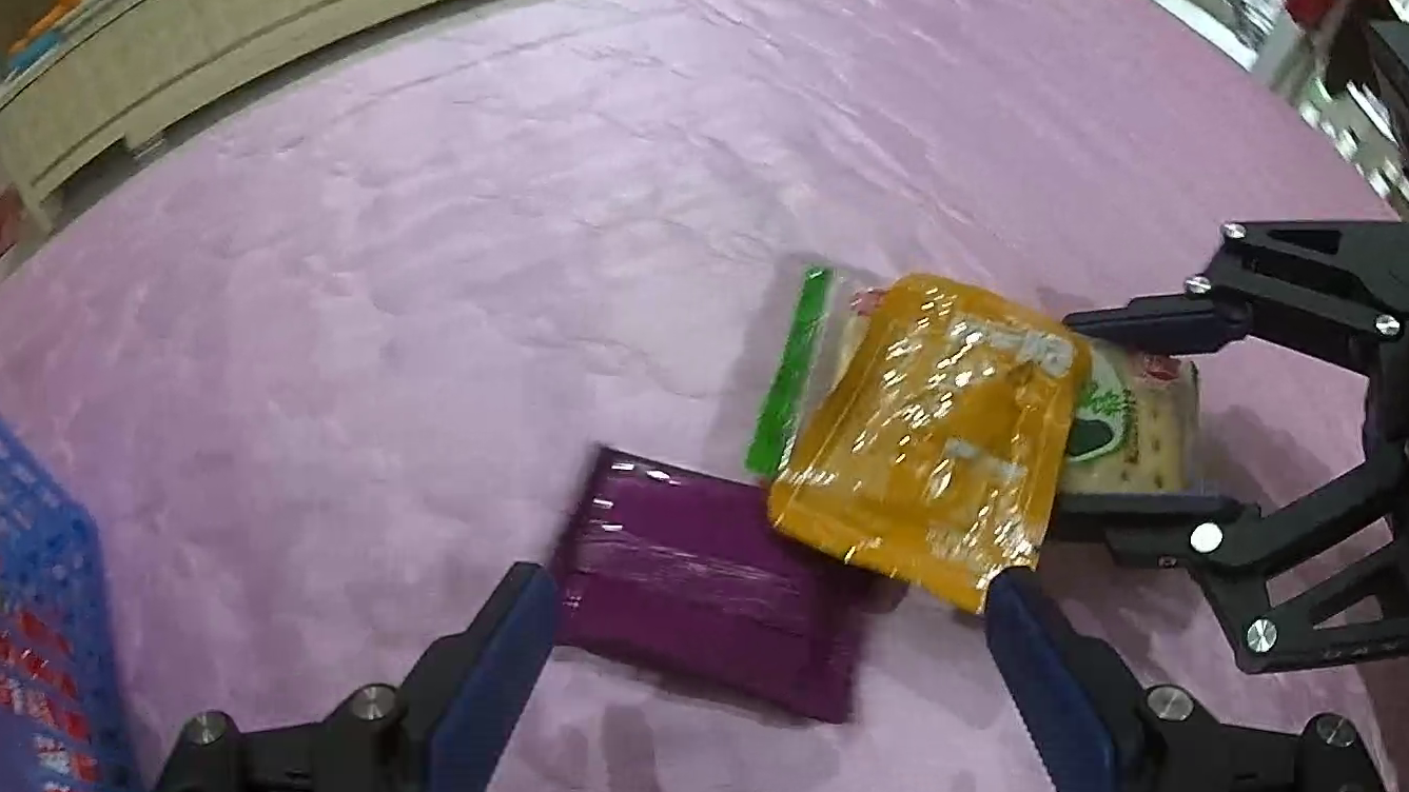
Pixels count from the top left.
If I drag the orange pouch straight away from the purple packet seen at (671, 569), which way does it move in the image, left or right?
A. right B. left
A
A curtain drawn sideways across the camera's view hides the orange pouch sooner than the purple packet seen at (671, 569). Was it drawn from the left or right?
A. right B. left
A
